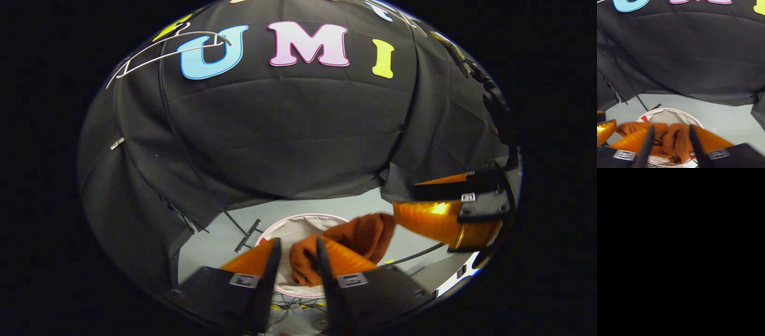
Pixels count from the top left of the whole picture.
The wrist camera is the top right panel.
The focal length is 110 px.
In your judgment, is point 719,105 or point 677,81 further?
point 719,105

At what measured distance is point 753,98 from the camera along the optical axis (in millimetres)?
987

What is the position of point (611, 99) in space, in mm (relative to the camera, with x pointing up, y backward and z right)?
(-237, -1121, -875)

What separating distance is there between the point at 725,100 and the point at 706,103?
0.220 m

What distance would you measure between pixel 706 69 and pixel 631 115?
98.9 cm

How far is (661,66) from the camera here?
2.513 ft

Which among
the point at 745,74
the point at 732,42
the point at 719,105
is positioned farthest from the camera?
the point at 719,105

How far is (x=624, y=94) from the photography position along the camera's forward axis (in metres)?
1.067

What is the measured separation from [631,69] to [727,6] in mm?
929

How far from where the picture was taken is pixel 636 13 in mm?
443

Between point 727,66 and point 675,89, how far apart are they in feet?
1.679

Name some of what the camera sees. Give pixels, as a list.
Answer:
- clothes (675,142)
- laundry hamper (670,112)

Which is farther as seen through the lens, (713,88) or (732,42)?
(713,88)

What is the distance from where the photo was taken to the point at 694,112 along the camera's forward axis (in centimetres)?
106.7

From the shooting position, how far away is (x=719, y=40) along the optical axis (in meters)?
0.537

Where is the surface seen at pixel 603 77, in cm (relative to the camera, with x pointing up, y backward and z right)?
(6.9, -94.1, -85.9)

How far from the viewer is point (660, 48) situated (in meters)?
0.638

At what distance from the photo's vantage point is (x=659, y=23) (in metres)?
0.495
